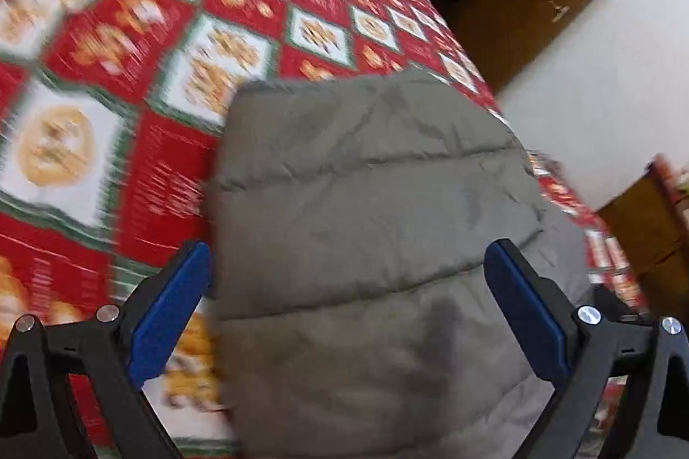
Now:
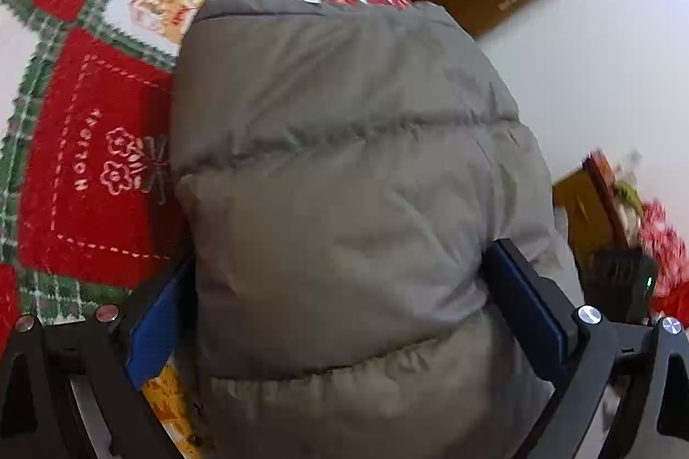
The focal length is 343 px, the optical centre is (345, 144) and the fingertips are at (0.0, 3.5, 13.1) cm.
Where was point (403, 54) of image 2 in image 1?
[371, 112]
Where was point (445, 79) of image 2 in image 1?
[404, 128]
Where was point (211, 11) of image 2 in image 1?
[243, 88]
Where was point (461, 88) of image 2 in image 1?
[417, 134]
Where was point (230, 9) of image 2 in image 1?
[255, 87]
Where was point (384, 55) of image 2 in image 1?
[359, 113]
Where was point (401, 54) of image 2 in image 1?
[371, 112]
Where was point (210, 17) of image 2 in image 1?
[242, 93]
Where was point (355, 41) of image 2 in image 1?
[338, 105]
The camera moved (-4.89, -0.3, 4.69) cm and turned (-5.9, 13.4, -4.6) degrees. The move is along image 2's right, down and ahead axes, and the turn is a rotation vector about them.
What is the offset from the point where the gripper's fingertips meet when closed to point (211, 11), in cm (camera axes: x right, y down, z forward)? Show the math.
In image 1: (243, 88)
Lens distortion: too large to triangulate
Estimated depth ≈ 11.3 cm
Right of the camera ≈ -5.0 cm
Down from the camera ≈ -5.0 cm
From the fingertips = (right, down, depth) − fingertips = (-5.0, -5.0, 11.3) − (0.0, 3.5, 13.1) = (-5.0, -8.5, -1.8) cm
If I closed now, would that point be between the fingertips? no
